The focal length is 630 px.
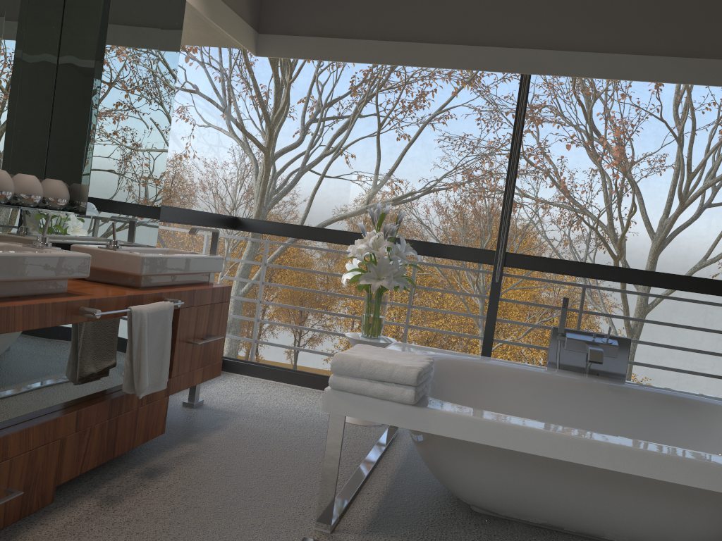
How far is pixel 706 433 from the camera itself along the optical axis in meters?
2.87

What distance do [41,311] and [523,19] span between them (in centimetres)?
321

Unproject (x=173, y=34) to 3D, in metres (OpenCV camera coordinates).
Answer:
(-0.98, -1.20, 3.26)

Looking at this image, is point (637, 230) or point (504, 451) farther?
point (637, 230)

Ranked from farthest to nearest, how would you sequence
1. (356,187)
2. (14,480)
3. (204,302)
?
1. (356,187)
2. (204,302)
3. (14,480)

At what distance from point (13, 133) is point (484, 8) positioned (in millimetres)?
2775

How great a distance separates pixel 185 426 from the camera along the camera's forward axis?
122 inches

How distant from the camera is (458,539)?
2283 mm

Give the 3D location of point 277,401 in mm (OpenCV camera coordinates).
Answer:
(-505, 832, 3777)

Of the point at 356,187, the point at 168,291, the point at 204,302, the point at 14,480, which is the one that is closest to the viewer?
the point at 14,480

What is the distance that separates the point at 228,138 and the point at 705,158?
12.1m

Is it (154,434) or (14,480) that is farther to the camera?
(154,434)

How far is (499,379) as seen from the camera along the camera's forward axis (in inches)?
124

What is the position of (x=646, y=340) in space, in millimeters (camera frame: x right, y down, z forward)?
(2348, 627, 5134)

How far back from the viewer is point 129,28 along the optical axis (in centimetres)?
288

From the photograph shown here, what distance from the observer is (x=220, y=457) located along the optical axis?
2.76 meters

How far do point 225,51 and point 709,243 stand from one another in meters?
4.81

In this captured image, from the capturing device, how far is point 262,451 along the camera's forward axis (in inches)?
114

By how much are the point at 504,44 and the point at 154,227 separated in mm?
2367

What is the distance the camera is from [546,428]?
6.71 feet

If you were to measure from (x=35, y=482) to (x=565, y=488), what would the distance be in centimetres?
182

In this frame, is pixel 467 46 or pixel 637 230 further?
pixel 637 230

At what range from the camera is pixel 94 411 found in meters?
2.30
